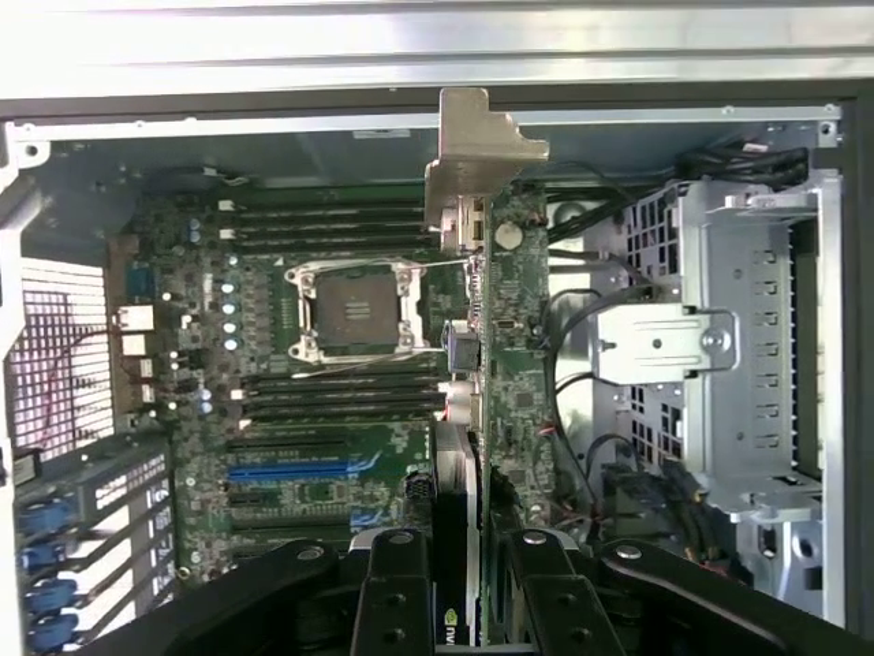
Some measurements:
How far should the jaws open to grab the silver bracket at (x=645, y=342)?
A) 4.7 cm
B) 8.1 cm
A) 4.7 cm

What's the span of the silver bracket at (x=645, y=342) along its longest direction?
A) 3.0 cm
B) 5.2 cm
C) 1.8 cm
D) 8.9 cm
D) 8.9 cm

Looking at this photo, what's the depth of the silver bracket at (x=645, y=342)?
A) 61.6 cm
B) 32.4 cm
B) 32.4 cm

